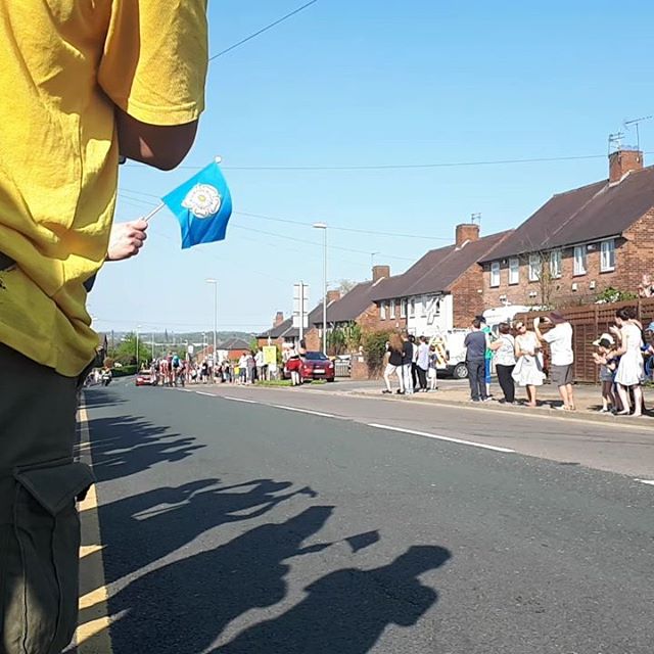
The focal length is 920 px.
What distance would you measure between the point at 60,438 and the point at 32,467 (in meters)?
0.09

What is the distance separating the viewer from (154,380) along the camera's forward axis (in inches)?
2192

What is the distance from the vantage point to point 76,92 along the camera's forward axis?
1649 mm

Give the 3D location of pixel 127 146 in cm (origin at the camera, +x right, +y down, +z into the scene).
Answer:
(-39, -35, 180)

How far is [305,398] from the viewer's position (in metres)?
25.8

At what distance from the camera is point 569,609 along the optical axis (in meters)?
4.32

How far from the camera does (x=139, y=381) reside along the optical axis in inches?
2229

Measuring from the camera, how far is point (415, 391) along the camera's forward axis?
2712cm

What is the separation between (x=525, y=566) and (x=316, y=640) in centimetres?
166

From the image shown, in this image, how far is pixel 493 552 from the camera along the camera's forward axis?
5438mm

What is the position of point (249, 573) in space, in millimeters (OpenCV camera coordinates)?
(-421, 1348, 5008)

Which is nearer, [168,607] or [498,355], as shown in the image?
[168,607]

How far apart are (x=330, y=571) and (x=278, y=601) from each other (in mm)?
612

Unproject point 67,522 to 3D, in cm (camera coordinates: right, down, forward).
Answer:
(-46, 35, 164)

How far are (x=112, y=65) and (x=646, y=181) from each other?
1650 inches

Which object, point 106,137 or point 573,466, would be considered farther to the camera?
point 573,466

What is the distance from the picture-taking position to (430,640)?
394 centimetres

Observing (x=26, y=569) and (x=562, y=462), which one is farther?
(x=562, y=462)

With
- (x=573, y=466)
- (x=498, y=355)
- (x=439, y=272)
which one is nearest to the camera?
(x=573, y=466)

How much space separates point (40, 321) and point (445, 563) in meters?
4.03

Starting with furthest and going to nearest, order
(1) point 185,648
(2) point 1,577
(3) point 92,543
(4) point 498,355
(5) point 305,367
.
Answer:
(5) point 305,367
(4) point 498,355
(3) point 92,543
(1) point 185,648
(2) point 1,577

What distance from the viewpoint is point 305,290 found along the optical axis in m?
41.5

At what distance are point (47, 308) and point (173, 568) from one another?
387 cm
